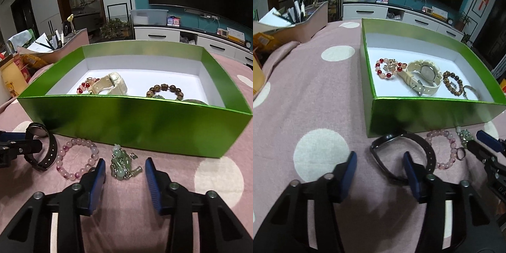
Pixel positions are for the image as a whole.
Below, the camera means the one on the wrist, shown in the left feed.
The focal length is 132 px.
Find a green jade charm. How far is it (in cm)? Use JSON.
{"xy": [123, 164], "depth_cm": 12.9}
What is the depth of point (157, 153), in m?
0.145
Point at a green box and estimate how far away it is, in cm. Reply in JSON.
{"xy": [148, 122], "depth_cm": 11.1}
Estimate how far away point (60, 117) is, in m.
0.139
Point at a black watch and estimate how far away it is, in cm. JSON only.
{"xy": [44, 147], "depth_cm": 16.8}
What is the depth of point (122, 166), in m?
0.128
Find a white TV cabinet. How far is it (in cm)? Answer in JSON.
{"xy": [201, 41], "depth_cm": 119.5}
